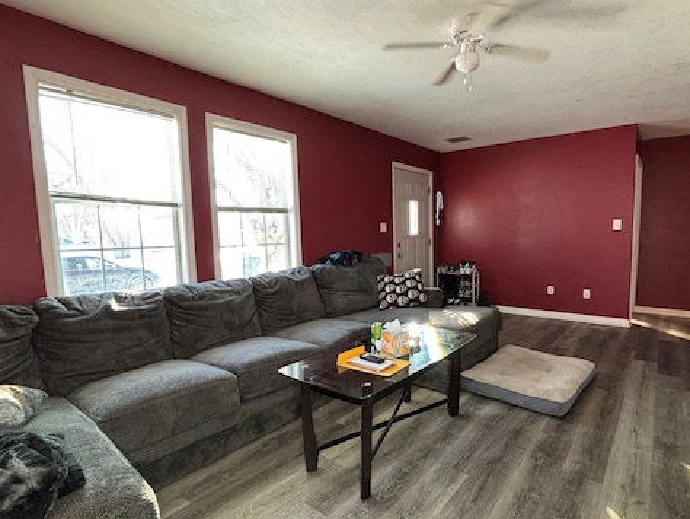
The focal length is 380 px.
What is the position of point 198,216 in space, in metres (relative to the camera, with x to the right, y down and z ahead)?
(-1.12, -0.33, 3.14)

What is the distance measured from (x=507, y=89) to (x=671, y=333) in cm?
348

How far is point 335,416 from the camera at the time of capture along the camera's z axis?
8.54 ft

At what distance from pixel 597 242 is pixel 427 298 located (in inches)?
97.3

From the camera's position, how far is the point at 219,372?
2.20 m

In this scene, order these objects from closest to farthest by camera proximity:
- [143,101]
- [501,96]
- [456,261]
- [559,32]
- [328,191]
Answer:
[559,32], [143,101], [501,96], [328,191], [456,261]

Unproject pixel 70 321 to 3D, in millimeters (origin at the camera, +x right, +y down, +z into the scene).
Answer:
(-1469, 343, 2241)

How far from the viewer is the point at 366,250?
4663mm

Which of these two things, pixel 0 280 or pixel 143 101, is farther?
pixel 143 101

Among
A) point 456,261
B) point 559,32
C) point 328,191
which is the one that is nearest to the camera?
point 559,32

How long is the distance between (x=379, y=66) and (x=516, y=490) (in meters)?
2.86

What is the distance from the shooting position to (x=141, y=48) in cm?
277

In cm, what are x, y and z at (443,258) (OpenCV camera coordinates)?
(165, 0, 610)

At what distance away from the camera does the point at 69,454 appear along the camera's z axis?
1431 millimetres

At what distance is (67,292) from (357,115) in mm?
3020

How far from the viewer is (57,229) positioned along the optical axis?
2543 mm

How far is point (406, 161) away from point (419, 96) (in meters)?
1.84

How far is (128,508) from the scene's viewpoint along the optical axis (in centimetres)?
124

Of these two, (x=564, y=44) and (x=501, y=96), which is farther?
(x=501, y=96)

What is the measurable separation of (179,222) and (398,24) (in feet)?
6.82

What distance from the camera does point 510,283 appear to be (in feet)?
17.7

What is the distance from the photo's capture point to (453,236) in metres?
5.96

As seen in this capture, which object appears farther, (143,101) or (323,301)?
(323,301)
